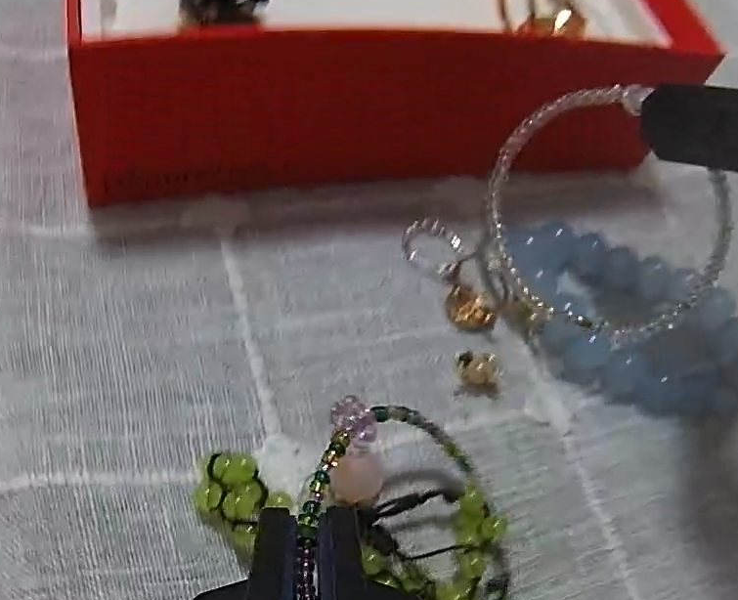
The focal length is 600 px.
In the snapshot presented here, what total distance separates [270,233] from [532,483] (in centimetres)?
9.1

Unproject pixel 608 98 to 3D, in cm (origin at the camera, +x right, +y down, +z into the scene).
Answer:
(6.7, -5.6, 18.7)

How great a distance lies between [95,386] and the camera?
149 mm

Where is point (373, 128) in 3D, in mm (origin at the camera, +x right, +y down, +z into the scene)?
(2, -44, 181)

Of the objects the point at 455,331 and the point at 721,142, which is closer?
the point at 721,142

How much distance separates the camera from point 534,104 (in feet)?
0.615

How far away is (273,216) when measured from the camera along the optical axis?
18.7 centimetres

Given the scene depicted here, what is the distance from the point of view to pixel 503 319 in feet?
0.613

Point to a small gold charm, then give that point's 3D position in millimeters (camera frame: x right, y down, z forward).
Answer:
(477, 368), at (27, 17, 175)

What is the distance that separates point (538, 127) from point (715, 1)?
213mm

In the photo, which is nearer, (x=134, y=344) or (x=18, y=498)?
(x=18, y=498)

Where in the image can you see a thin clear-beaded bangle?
(511, 183)

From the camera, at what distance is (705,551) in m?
0.160

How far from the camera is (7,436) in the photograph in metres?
0.138

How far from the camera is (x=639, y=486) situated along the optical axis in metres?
0.168

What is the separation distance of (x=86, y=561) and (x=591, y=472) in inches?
4.68

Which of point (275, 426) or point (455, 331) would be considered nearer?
point (275, 426)

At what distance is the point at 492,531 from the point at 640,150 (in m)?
0.137

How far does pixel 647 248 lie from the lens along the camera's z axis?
0.696 ft
